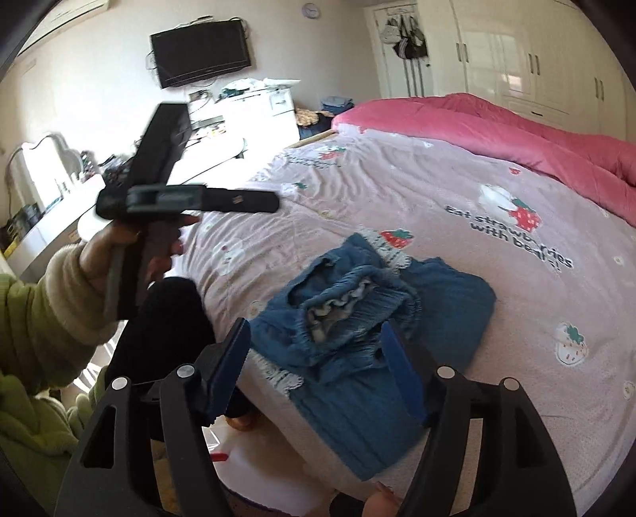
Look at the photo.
### What's the z-distance of point (248, 453) from the camera?
about 515 mm

### Point (172, 322) or point (446, 323): which one is farther away from the camera?
point (172, 322)

### between point (400, 119) and point (220, 207) which is further from camera
point (400, 119)

### For this image, determine the depth of point (427, 122).
about 689 mm

### Next, the distance between point (248, 453) and point (427, 122).
about 1198 mm

### How far into the scene is point (447, 79), counting from the camera?
about 1756 mm

### How far is it from point (172, 322) over to point (400, 119)?
about 951 mm

